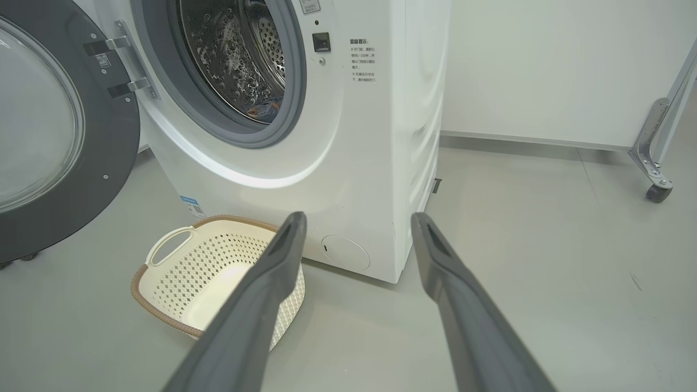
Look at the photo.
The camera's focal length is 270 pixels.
If you stretched a string from the washing machine at (353, 136) straight to the basket at (139, 289), how long would it be?
A) 1605 mm
B) 462 mm
C) 1060 mm
D) 700 mm
B)

Taking 240 mm as the threshold, is the washing machine at (353, 136) beyond it from the camera?
A) No
B) Yes
B)

Which is nearer to us in this shot, the spot at (65, 234) or the spot at (328, 54)?
A) the spot at (65, 234)
B) the spot at (328, 54)
B)

The basket at (139, 289) or the spot at (74, 307), which one's closer?
A) the spot at (74, 307)
B) the basket at (139, 289)
B)

